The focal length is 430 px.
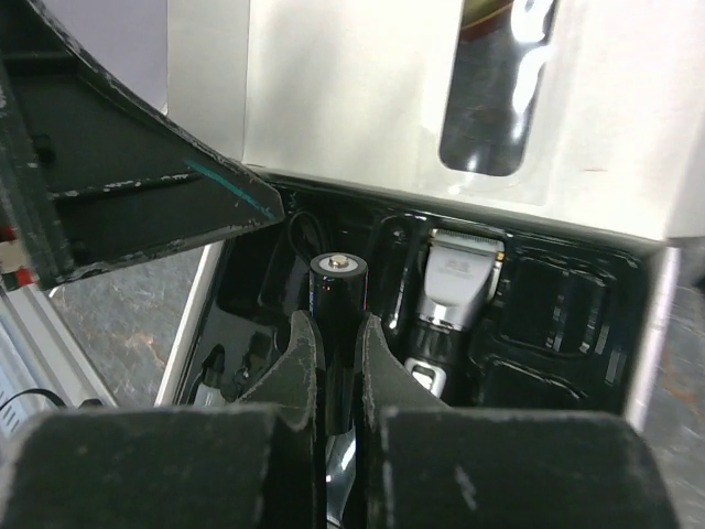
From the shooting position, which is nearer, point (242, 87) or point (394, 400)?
point (394, 400)

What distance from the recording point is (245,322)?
0.29 m

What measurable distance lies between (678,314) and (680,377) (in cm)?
3.5

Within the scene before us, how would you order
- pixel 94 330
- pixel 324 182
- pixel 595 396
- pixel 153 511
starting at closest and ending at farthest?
pixel 153 511 → pixel 595 396 → pixel 324 182 → pixel 94 330

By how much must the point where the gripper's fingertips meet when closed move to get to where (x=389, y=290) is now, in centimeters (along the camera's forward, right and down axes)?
(11.3, 2.6, -0.6)

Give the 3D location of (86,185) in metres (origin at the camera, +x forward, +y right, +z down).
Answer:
(0.131, -0.081, -0.025)

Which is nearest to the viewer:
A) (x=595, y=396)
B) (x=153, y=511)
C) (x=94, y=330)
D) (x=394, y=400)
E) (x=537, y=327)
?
(x=153, y=511)

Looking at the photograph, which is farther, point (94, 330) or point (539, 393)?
point (94, 330)

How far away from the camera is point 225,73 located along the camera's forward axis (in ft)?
0.92

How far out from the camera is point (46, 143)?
12.5cm

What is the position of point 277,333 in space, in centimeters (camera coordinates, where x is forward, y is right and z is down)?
(28.4, -4.8, 4.5)

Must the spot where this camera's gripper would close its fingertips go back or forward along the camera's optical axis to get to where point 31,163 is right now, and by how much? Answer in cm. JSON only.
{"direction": "back", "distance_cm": 3.4}

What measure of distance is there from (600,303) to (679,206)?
0.182 feet

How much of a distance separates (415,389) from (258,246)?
0.847ft

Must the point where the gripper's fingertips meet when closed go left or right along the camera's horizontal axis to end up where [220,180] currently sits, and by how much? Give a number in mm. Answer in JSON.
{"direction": "left", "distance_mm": 46}

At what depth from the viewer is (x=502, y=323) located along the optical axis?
23.4cm

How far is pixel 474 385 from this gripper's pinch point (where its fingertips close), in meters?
0.12

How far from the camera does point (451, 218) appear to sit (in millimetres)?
258

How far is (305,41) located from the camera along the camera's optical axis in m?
0.27

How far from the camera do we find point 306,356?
0.345 ft

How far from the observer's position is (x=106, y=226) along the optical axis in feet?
0.44

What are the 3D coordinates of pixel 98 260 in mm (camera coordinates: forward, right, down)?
(130, -76, -2)

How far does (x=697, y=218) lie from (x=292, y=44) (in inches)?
9.39

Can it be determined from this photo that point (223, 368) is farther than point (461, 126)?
Yes

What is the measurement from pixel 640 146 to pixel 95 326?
466mm

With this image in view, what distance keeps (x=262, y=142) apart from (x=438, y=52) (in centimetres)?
12.9

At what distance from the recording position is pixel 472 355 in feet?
0.78
